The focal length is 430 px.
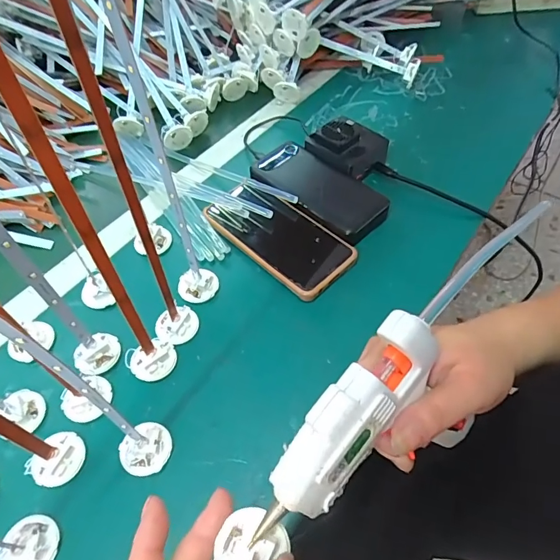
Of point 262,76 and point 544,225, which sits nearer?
point 262,76

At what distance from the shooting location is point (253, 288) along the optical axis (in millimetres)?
428

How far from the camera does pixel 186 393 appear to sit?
36.3 cm

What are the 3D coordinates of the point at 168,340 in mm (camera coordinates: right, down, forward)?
(-100, 55, 384)

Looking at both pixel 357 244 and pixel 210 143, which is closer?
pixel 357 244

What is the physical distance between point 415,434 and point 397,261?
10.25 inches

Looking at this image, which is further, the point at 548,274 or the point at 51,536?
the point at 548,274

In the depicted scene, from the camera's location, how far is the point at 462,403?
0.224 m

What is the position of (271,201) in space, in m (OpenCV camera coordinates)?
(-0.010, -0.087, 0.476)

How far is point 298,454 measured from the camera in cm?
21.0

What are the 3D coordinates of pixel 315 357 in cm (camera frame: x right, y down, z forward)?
(3.2, 6.9, 38.3)

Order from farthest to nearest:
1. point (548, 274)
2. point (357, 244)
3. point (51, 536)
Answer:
1. point (548, 274)
2. point (357, 244)
3. point (51, 536)

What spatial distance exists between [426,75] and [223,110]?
30.8 cm

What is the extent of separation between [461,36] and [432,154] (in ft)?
0.789

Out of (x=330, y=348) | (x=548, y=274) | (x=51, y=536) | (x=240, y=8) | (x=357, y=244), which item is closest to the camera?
(x=51, y=536)

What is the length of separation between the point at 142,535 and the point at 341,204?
0.349m

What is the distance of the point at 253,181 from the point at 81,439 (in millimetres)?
307

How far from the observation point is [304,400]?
0.358 meters

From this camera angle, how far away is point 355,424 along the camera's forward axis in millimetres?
207

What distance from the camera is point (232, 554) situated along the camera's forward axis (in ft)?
0.706

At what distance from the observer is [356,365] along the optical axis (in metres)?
0.219

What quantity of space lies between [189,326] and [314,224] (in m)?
0.170

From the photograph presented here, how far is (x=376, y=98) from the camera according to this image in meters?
0.609
